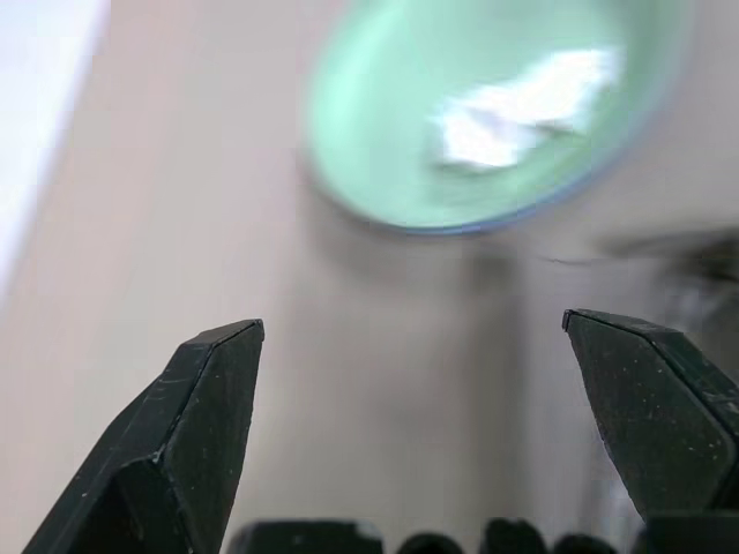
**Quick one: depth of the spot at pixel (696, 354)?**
Estimated at 7.3 centimetres.

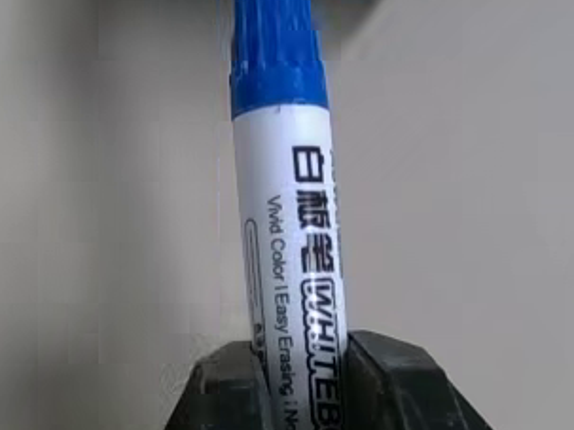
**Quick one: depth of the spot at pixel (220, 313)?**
Estimated at 14.5 centimetres.

